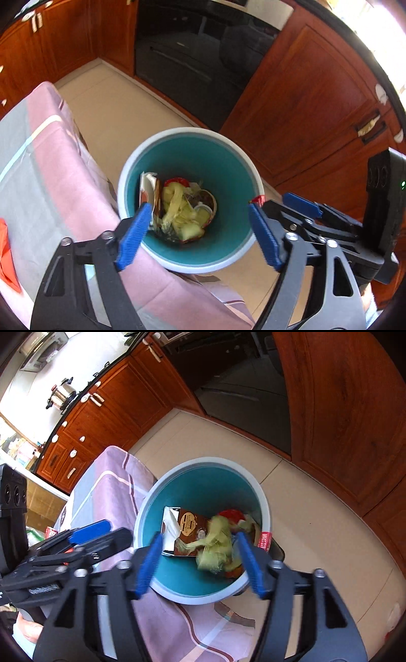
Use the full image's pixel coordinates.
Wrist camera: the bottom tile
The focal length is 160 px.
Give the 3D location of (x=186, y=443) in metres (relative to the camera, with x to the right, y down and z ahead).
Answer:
(-0.097, -0.353, 1.017)

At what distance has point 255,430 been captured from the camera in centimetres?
60.2

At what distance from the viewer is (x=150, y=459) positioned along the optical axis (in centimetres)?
114.5

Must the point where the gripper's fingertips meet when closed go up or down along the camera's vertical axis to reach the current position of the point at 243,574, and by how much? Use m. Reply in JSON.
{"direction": "down", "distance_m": 0.054}

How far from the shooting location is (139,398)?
1001 mm

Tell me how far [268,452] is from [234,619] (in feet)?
2.32

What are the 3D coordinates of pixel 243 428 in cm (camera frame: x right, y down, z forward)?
(20.3, -32.3, 68.2)

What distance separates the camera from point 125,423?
1.06m

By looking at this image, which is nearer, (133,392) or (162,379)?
(162,379)

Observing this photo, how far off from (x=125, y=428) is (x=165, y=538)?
45.65 inches

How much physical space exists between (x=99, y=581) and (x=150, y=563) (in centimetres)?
3.3

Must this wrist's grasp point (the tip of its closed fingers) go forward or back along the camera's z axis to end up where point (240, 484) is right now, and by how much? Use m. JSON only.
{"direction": "forward", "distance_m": 0.118}

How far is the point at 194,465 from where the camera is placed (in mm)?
272

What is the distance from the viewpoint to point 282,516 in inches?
21.88

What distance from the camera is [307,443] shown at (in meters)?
0.39

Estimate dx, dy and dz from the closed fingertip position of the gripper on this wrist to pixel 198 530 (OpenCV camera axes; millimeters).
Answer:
(-7, 47, 234)

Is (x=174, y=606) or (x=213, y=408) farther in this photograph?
(x=213, y=408)

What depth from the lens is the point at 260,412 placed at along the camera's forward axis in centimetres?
47.0

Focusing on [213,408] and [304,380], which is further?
[213,408]

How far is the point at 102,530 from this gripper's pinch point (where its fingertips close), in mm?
134

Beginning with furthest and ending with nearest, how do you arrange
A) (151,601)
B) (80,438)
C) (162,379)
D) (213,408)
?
(80,438) > (162,379) > (213,408) > (151,601)

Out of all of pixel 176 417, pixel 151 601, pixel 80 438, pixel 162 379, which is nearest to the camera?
pixel 151 601

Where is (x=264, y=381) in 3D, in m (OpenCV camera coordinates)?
(0.177, -0.317, 0.323)

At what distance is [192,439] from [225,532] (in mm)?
813

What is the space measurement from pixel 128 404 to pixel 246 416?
94.3 cm

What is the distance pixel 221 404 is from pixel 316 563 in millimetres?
785

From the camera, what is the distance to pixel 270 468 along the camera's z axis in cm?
66.5
